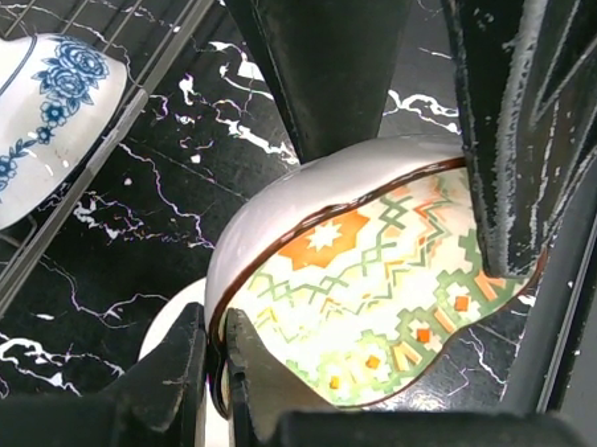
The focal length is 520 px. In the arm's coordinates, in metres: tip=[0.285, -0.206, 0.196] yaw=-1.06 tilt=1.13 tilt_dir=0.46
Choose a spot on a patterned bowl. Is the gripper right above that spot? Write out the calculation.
Patterned bowl: at (350, 262)
Where the gripper would land: (220, 320)
Error right in the image ~ 0.043 m
Error up in the image ~ 0.021 m
Image right, in the arm's axes = (cos(yaw), sin(yaw)) = (cos(-1.06), sin(-1.06)) = (0.489, -0.872)
Image up, in the arm's axes = (-sin(yaw), cos(yaw)) = (0.872, 0.489)
Move = error right * image right + error up * image up = 0.043 * (0.489, -0.872) + 0.021 * (0.872, 0.489) = (0.039, -0.027) m
Target = tip + move = (0.285, -0.206) + (0.039, -0.027) = (0.324, -0.233) m
Distance to move = sqrt(0.039**2 + (-0.027)**2) = 0.047 m
Lined up (within 0.02 m)? 0.047 >= 0.02, so no
